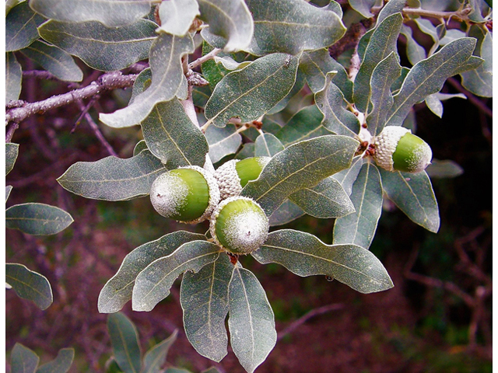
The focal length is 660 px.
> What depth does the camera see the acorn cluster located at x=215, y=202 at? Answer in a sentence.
From where the picture was taken, the acorn cluster located at x=215, y=202 is about 161 mm away.
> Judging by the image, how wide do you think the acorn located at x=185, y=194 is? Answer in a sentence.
The width across the acorn located at x=185, y=194 works out to 13 mm.
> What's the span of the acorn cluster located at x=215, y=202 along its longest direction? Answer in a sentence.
In the real world, the longest dimension of the acorn cluster located at x=215, y=202 is about 28 mm.
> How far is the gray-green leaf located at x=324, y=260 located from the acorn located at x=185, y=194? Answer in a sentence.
The direct distance between the gray-green leaf located at x=324, y=260 and the acorn located at x=185, y=194 works out to 39 mm.
